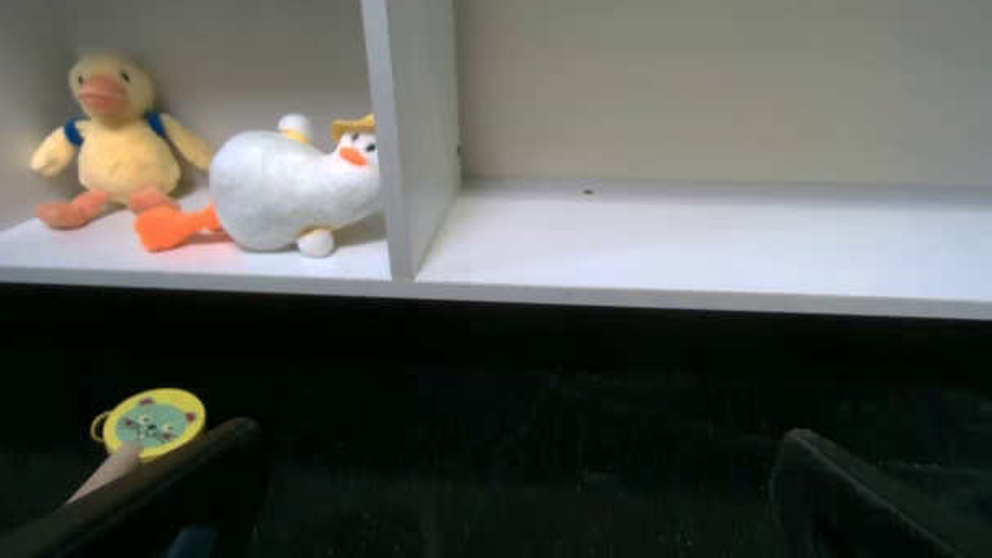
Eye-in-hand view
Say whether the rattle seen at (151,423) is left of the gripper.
yep

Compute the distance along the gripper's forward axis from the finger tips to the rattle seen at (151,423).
151 millimetres

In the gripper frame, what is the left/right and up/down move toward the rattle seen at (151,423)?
left by 217 millimetres, then down by 150 millimetres

